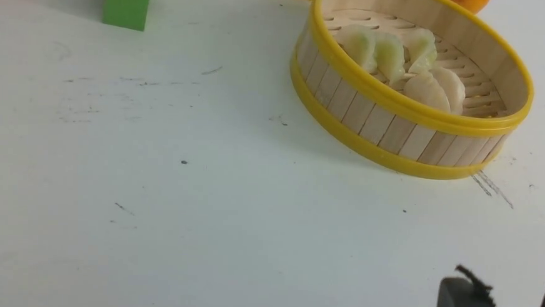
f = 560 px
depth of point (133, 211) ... 15 in.
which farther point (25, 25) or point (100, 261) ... Point (25, 25).
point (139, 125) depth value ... 17 in.
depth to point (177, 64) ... 19 in.
